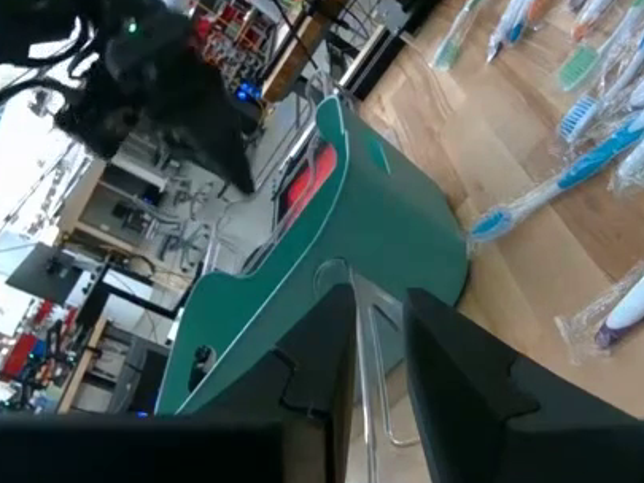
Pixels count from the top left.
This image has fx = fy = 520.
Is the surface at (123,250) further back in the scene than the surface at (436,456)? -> yep
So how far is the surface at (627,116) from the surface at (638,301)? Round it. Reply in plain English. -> I get 5in.
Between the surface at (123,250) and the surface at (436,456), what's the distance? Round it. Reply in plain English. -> approx 168in
